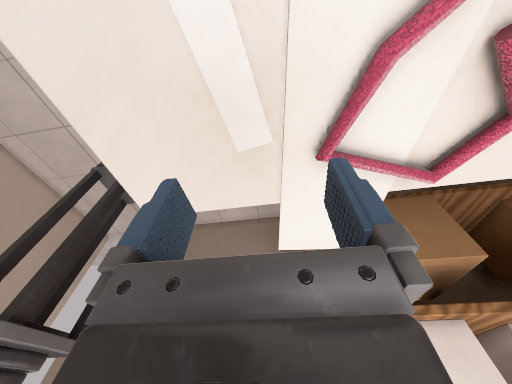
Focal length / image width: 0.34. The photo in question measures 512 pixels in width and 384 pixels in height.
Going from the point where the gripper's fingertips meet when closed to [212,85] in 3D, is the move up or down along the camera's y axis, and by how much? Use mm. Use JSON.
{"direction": "up", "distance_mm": 112}

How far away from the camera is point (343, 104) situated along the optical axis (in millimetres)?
215

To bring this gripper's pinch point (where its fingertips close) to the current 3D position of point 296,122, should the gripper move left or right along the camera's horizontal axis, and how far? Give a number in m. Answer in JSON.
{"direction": "right", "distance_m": 0.050}

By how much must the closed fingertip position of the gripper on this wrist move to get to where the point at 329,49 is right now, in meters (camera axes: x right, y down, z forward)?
(0.071, -0.134, 0.051)

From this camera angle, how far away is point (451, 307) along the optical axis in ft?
1.719

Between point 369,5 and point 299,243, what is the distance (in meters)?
0.359

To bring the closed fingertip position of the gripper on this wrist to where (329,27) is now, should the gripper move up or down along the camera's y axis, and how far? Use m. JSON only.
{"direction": "up", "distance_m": 0.145}

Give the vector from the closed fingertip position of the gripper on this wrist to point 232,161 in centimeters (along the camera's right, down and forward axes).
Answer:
(-3.2, -4.2, 14.0)

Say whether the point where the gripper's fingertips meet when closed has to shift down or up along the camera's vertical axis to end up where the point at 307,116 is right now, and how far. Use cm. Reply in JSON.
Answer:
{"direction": "up", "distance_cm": 8.7}

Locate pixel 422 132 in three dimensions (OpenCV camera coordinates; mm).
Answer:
(208, -74, 240)

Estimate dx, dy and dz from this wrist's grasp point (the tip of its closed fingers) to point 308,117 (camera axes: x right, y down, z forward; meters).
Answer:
(0.063, -0.086, 0.094)

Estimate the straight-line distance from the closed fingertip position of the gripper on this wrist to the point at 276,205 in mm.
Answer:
1284

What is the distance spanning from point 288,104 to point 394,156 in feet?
0.541

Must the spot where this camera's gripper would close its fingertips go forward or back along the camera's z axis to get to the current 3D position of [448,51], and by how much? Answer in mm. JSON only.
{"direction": "forward", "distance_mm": 51}

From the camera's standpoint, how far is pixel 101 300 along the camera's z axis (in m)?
0.063

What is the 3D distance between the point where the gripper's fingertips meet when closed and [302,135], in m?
0.143

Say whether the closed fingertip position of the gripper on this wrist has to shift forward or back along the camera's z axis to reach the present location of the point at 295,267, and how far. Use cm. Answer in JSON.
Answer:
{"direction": "back", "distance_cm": 7.0}

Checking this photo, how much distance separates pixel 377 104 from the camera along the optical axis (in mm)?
215

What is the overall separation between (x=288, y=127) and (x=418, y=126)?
15.6 centimetres

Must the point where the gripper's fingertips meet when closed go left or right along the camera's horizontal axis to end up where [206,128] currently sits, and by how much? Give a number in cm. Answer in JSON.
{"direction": "left", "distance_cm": 6.0}
